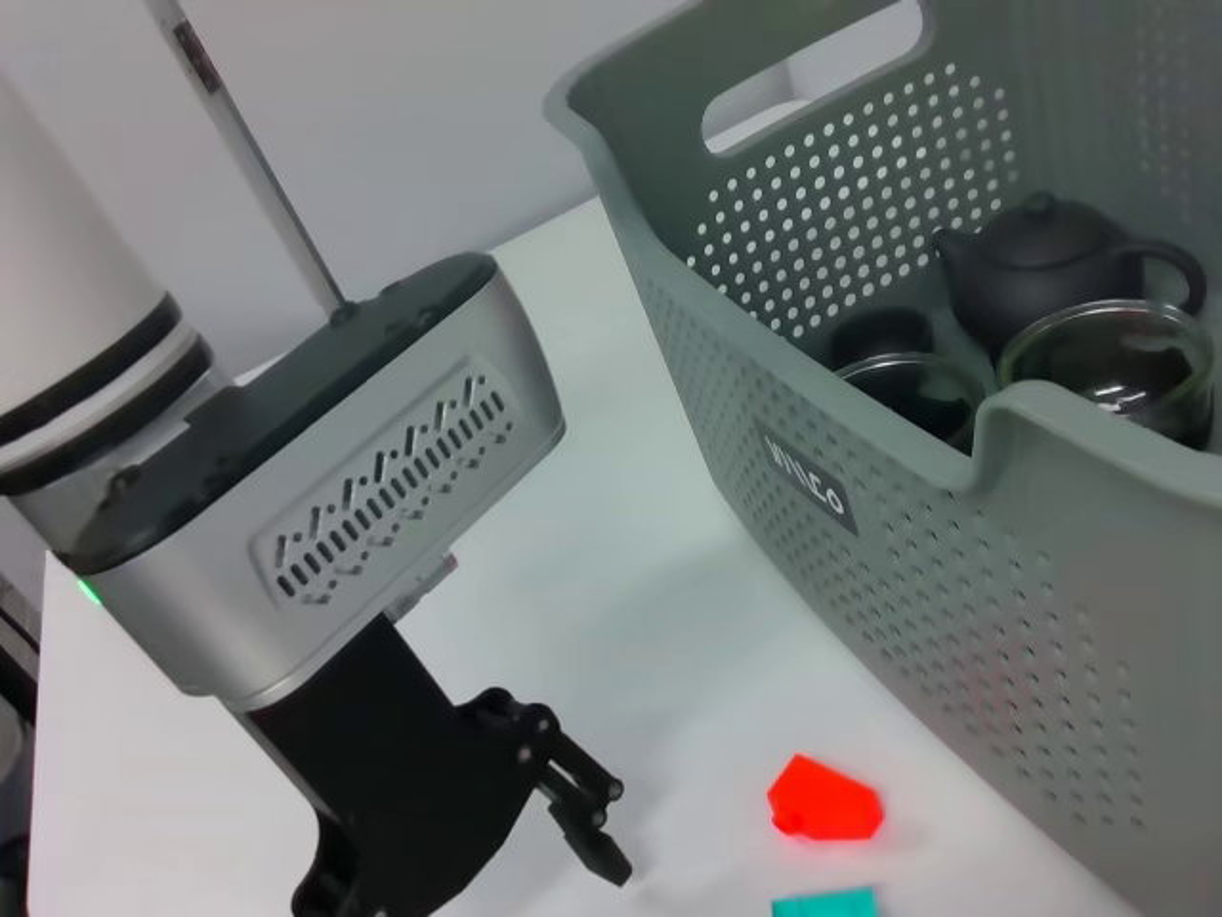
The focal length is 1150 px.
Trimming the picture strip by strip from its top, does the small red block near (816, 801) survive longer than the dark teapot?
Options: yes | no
yes
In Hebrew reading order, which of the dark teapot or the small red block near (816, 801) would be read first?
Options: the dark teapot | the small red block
the dark teapot
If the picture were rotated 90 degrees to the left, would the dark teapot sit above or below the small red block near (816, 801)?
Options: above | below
above
